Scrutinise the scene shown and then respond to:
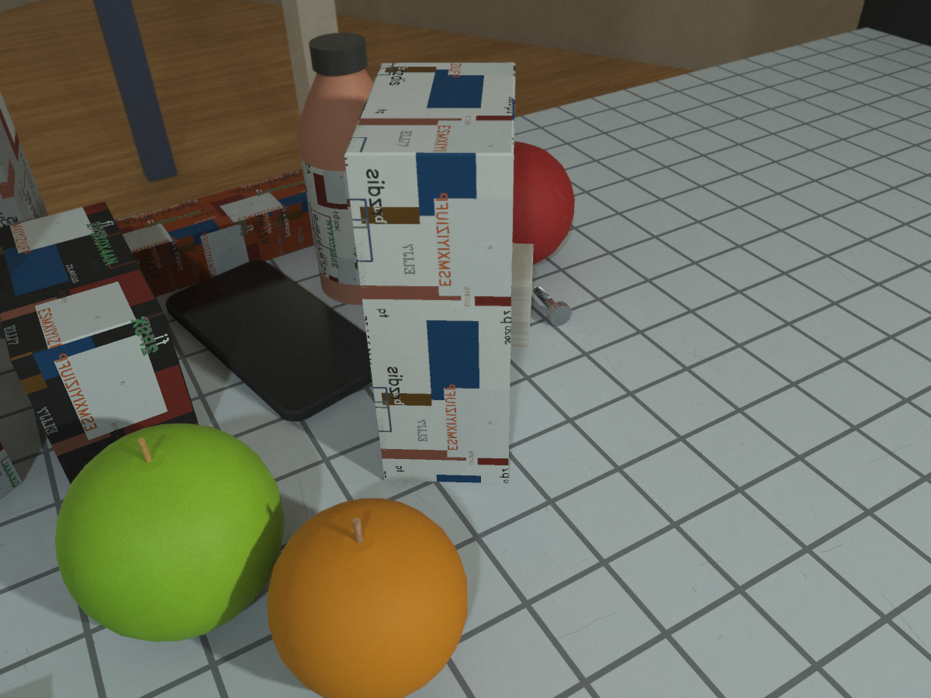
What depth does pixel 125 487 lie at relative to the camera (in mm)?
281

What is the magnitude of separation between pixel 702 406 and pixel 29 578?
0.327m

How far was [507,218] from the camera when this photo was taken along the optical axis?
291 mm

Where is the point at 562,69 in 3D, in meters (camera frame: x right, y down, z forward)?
(0.366, -1.051, 3.008)

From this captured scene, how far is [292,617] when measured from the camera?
0.867ft

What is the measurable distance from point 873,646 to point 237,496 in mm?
249

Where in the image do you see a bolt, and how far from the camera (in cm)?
[555, 309], 46.7 cm

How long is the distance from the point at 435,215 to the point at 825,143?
0.502 meters

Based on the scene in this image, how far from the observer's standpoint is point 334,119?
0.430 meters

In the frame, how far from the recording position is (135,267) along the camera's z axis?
38.6 centimetres

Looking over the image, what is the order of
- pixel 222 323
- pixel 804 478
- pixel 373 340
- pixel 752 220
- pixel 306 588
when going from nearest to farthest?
pixel 306 588, pixel 373 340, pixel 804 478, pixel 222 323, pixel 752 220

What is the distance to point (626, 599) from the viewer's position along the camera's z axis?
12.94 inches

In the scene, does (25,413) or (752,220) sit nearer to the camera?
(25,413)

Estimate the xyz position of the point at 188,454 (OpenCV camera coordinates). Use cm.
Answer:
(-10.2, 3.9, 29.4)

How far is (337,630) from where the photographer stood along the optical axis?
0.258 m

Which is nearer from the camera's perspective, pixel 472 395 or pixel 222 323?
pixel 472 395

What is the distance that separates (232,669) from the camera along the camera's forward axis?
30.8 cm

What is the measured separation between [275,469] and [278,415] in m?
0.039
